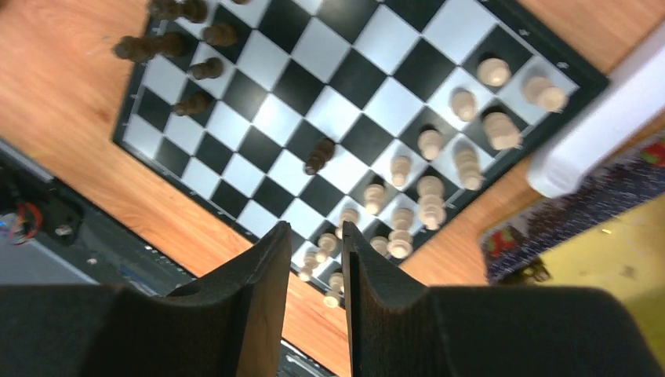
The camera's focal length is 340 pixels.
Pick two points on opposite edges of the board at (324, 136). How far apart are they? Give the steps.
Actual size: about 36.3 cm
Endpoints: (113, 136), (551, 136)
Size in the image = 551 - 113 = 438 px
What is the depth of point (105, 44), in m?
0.291
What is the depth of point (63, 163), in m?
0.368
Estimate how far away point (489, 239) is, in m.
0.268
